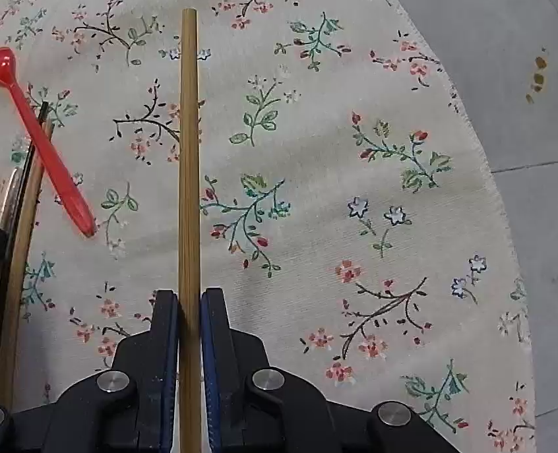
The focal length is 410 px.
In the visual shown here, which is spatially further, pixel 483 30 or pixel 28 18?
pixel 483 30

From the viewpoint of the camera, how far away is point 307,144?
19.8cm

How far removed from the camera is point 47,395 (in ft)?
0.598

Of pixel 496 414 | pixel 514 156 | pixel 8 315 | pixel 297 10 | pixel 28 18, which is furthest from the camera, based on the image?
pixel 514 156

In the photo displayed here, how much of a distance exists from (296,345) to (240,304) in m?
0.032

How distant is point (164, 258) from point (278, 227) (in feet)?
0.190

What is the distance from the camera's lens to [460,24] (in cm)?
50.2

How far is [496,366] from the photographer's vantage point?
163mm

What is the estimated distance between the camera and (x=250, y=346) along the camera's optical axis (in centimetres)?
9.3

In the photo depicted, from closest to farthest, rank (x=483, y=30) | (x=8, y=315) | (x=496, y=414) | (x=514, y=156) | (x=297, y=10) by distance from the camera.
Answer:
(x=496, y=414) → (x=8, y=315) → (x=297, y=10) → (x=514, y=156) → (x=483, y=30)

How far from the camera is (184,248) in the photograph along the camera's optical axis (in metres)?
0.129

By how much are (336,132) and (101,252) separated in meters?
0.136

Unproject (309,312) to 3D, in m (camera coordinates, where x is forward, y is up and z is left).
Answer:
(0.181, -0.038, -0.014)

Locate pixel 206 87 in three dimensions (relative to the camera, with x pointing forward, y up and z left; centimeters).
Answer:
(21.5, 7.8, 3.9)

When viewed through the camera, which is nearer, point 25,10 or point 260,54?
point 260,54

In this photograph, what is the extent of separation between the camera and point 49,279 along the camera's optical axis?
0.651 feet

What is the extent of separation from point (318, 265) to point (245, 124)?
81 mm

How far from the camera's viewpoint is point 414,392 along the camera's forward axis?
165 mm

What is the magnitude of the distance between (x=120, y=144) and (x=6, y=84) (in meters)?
0.119

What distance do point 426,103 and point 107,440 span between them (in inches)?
7.73

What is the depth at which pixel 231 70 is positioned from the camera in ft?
0.706

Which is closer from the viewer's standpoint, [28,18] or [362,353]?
[362,353]

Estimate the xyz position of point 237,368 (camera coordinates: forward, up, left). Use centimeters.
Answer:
(8.3, -3.0, 0.8)
